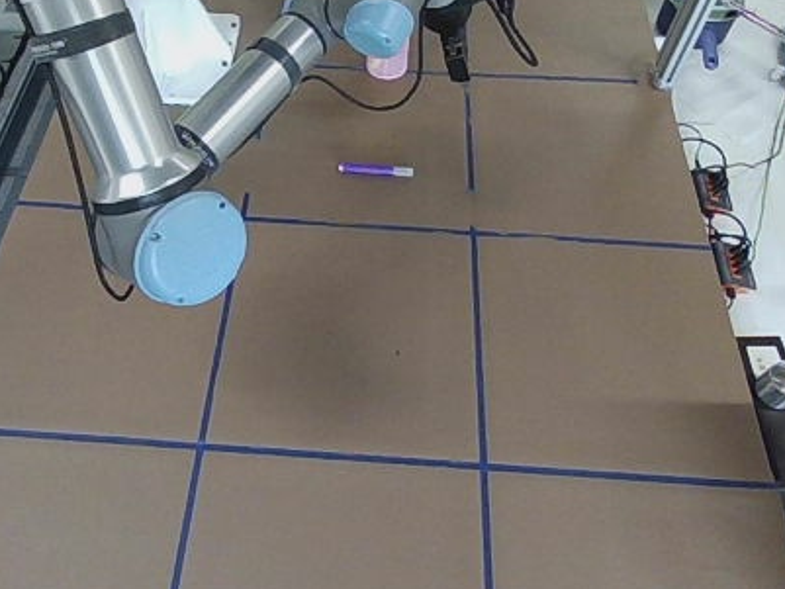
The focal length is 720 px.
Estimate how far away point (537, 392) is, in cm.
106.6
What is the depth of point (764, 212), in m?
1.392
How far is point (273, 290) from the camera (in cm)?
117.1
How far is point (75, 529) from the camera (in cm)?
95.9
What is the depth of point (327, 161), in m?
1.335
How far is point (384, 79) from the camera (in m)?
1.459
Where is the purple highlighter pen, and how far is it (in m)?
(359, 169), 1.312 m
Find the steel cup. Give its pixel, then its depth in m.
(782, 386), 1.084 m
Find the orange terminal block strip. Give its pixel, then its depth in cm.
(731, 255), 129.4 cm
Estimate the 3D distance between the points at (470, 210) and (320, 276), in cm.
29.9
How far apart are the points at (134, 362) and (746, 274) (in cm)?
106.0
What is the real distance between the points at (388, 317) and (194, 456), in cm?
35.9
